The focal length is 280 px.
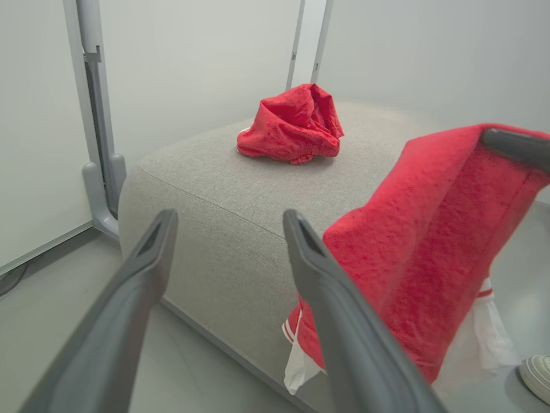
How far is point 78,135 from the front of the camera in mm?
578

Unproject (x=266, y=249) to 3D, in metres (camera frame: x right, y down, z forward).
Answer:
(-0.010, 0.052, 0.344)

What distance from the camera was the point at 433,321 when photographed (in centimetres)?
19.7

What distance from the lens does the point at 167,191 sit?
414 millimetres

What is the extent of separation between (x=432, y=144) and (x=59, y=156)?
27.06 inches

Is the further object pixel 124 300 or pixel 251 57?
pixel 251 57

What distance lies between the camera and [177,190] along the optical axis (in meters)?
0.408

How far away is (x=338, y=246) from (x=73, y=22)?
2.190ft

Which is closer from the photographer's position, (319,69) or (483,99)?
(483,99)

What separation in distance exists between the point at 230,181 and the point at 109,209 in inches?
20.09

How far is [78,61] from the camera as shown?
0.524 m

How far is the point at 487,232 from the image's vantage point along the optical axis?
175 millimetres

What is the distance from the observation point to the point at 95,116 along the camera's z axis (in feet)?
2.008

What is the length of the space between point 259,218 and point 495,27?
3.825 ft

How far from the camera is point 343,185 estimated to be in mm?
418

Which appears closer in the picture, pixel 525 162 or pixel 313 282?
pixel 313 282

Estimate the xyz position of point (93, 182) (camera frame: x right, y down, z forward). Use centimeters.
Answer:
(-45.7, -5.9, 65.0)

